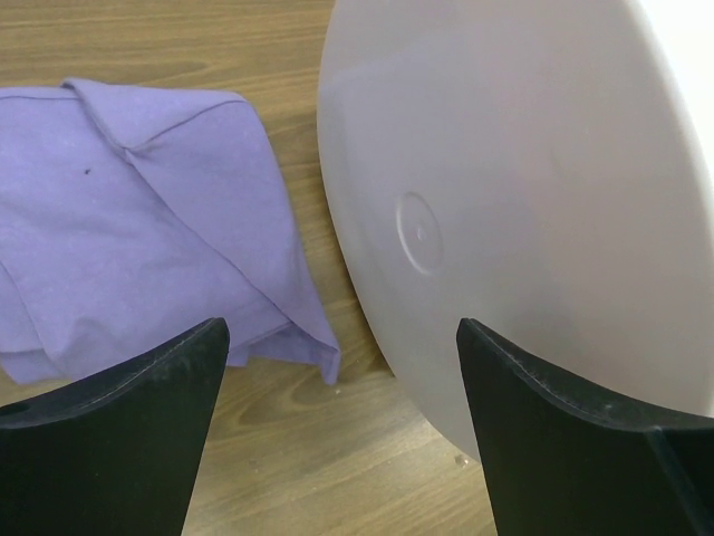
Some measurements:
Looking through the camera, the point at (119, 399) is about eight centimetres away.
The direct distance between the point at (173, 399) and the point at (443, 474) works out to twenty-six centimetres.
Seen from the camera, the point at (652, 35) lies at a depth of nine centimetres.
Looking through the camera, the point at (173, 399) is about eleven centimetres away.
